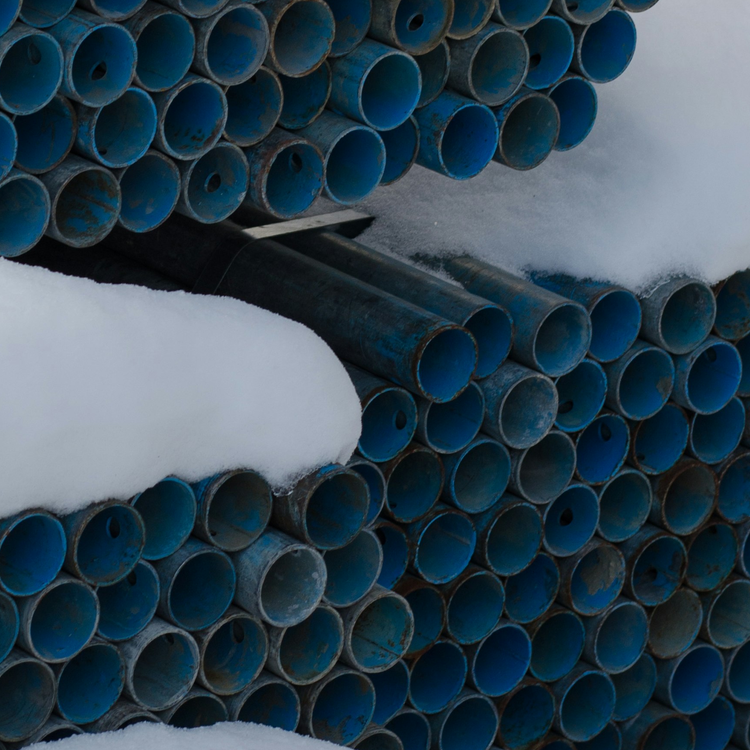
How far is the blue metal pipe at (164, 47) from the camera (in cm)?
362.5
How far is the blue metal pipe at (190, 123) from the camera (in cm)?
369.1
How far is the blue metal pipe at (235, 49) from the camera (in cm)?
368.6
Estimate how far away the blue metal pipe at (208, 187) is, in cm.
375.6
